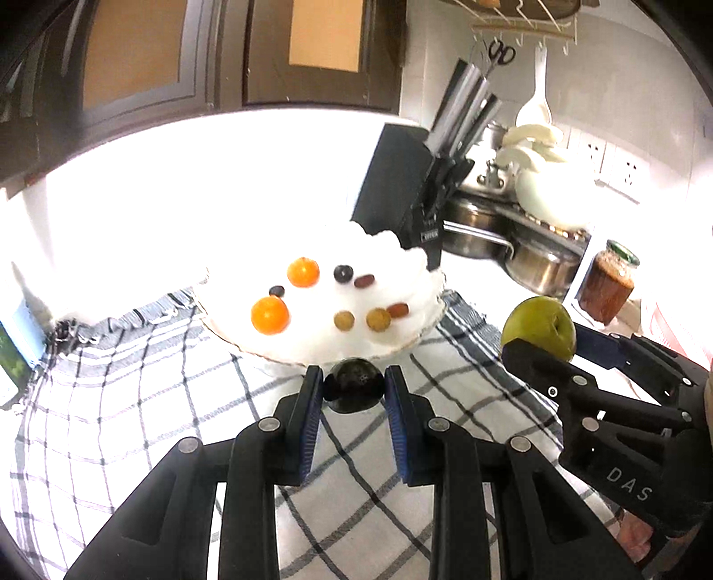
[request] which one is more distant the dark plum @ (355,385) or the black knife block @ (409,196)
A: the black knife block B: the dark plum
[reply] A
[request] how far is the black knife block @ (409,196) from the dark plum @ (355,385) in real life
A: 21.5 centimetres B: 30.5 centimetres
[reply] B
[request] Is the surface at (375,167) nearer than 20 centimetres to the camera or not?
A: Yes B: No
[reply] B
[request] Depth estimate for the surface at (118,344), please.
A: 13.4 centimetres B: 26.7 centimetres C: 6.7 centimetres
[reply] B
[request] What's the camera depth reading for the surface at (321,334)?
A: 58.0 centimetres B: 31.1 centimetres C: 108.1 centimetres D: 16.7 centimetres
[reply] B
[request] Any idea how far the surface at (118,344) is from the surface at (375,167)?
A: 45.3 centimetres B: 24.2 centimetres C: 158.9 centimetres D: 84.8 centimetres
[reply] A
